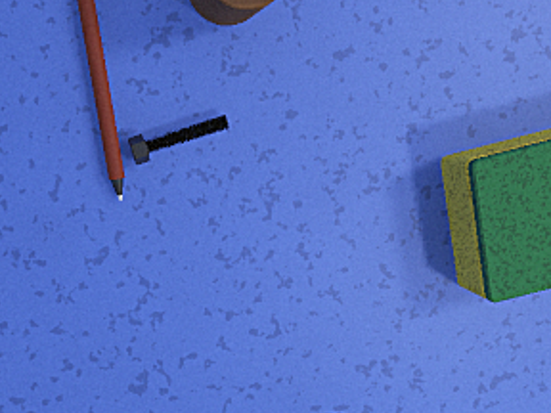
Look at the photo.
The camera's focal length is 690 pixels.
<question>Looking at this photo, what's the depth of the bolt near x=175, y=138 in inches?</question>
<answer>Around 13.8 inches.</answer>
<question>Could you tell me how far apart the pen near x=94, y=56 and the bolt near x=175, y=138 really are in inches?</question>
<answer>Around 2.2 inches.</answer>
<question>Please tell me the depth of the point at x=326, y=324 as seen from the camera. I need it in inches.</question>
<answer>Around 15.4 inches.</answer>
<question>What's the distance from my viewpoint to the pen near x=94, y=56 in inches?</question>
<answer>Around 13.3 inches.</answer>
<question>What depth does the camera see the point at x=79, y=182 at in inches?</question>
<answer>Around 13.9 inches.</answer>
